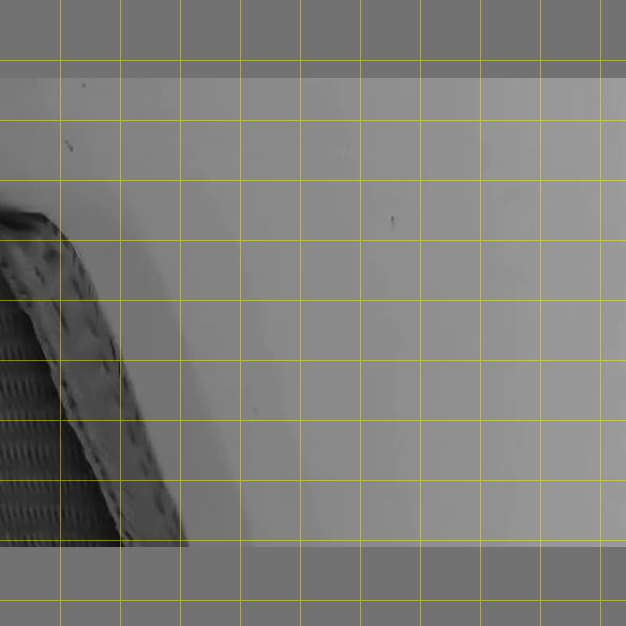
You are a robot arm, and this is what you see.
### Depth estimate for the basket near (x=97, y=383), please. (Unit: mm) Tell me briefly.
Depth: 524 mm.

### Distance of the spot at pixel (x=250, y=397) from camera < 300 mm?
No

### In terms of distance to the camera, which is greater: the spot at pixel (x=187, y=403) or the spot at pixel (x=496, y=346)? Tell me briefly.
That's the spot at pixel (x=187, y=403).

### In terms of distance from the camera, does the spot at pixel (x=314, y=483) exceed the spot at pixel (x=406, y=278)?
Yes

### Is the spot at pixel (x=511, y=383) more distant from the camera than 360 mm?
Yes

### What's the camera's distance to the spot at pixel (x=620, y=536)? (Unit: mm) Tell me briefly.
I'd say 515 mm.

